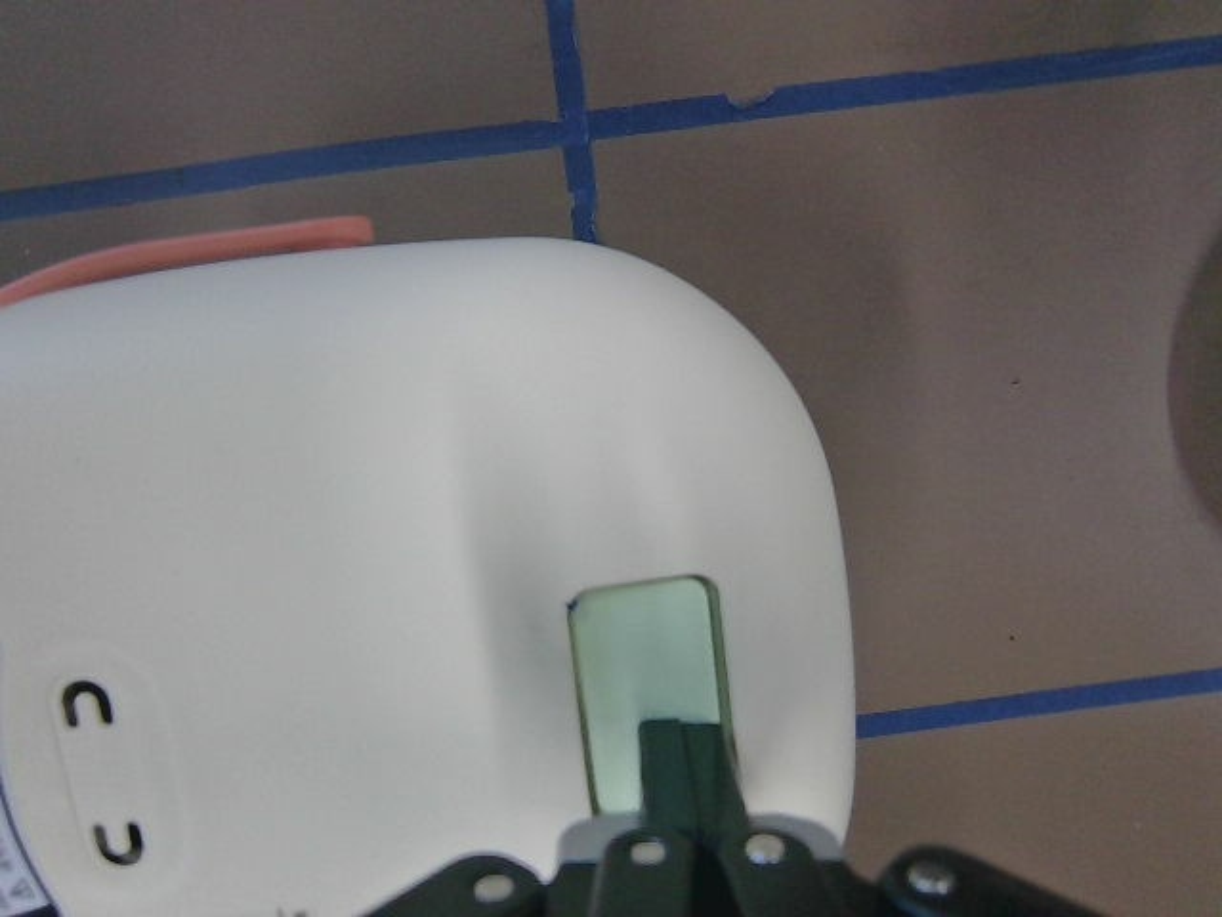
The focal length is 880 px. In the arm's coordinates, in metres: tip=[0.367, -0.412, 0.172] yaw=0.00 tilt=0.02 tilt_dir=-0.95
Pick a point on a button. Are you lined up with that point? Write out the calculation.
Button: pixel (646, 658)
Spot straight below the gripper: (641, 559)
Error right in the image ≈ -0.006 m
Error up in the image ≈ 0.027 m (measured parallel to the ground, though from here the point appears below the landing spot)
Image right, in the arm's axes = (cos(yaw), sin(yaw)) = (cos(0.00), sin(0.00)) = (1.000, 0.000)
Image up, in the arm's axes = (-sin(yaw), cos(yaw)) = (0.000, 1.000)
Move = error right × image right + error up × image up = -0.006 × (1.000, 0.000) + 0.027 × (0.000, 1.000) = (-0.006, 0.027) m
New position = tip + move = (0.367, -0.412) + (-0.006, 0.027) = (0.361, -0.385) m
Distance to move = √((-0.006)² + 0.027²) = 0.028 m
Lined up (within 0.02 m)? 0.028 ≥ 0.02, so no
